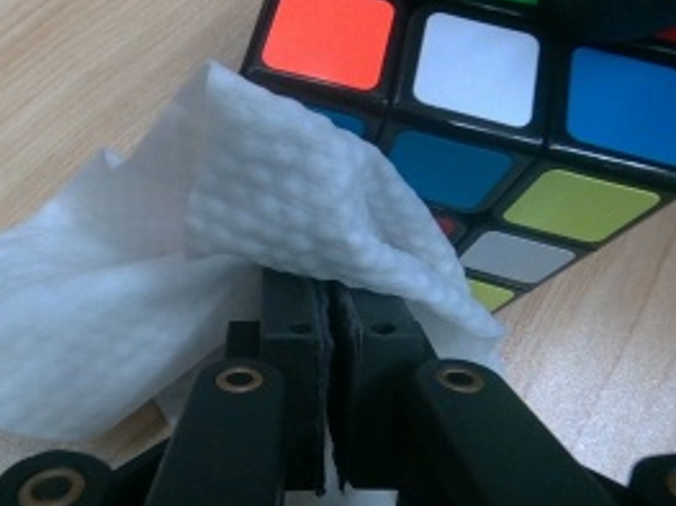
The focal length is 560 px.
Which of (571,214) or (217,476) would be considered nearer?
(217,476)

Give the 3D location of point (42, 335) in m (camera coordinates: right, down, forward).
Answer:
(-0.042, 0.012, 0.075)

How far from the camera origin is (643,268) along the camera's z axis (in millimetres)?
132

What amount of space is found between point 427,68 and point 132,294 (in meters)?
0.050

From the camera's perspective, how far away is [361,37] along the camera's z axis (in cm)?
7.1

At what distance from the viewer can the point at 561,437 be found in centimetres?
11.4

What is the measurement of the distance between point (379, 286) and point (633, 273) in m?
0.079

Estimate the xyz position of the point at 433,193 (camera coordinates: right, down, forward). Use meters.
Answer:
(0.013, -0.008, 0.083)

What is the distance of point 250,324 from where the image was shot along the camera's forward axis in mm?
75

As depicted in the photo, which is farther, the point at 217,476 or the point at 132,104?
the point at 132,104

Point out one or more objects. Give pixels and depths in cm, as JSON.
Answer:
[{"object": "white wipe", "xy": [170, 299], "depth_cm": 7.8}, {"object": "cube", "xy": [492, 106], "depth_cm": 7.9}]

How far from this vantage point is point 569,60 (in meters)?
0.080

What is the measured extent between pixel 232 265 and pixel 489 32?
0.151ft

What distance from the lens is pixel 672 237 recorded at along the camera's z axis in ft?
0.446

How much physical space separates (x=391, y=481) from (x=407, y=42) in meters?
0.054

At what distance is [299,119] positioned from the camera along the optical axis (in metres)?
0.067

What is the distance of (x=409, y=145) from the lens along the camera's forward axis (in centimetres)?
7.6
